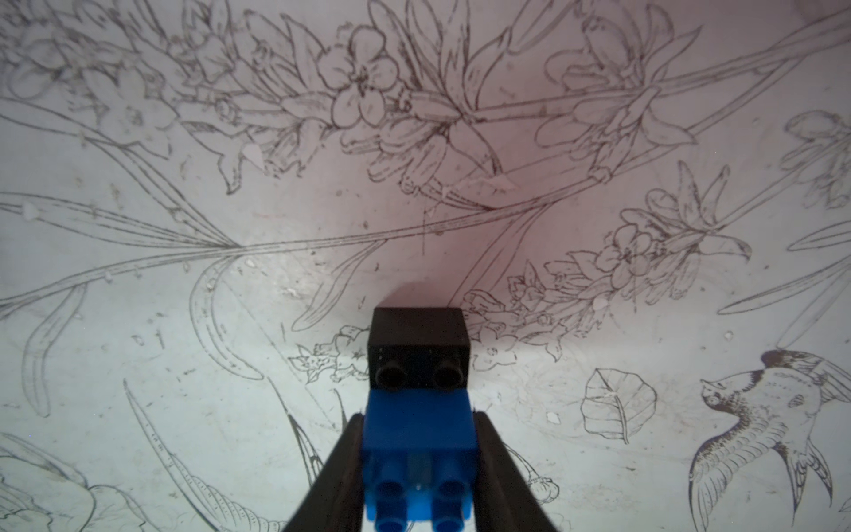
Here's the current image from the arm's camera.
Project the fingertip-to-black brick located at (419,343) vector onto the approach axis: how long is it?
Around 9mm
Say whether I should move up or down, in my camera's view, to point at the black brick located at (419,343).
Up
In 3D, how far are the fingertips from the blue brick located at (417,443)?
Around 17mm
